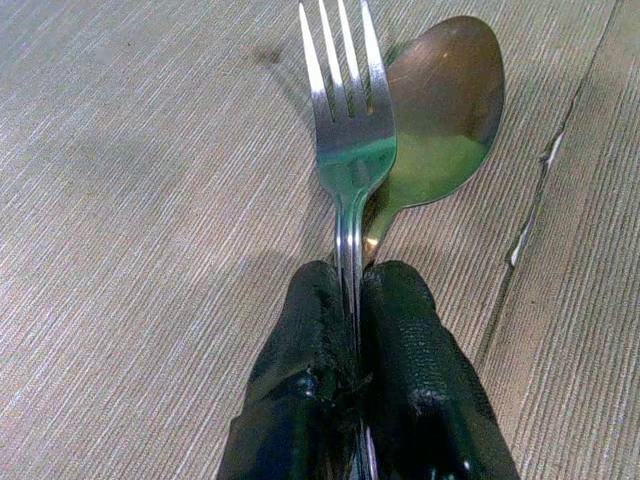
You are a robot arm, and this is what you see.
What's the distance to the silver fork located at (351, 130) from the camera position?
116 millimetres.
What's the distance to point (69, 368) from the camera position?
120 millimetres.
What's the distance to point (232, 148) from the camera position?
145 millimetres.
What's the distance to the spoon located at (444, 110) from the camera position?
119 millimetres.
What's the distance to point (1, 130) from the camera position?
160 millimetres.
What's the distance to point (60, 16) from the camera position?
185 millimetres.
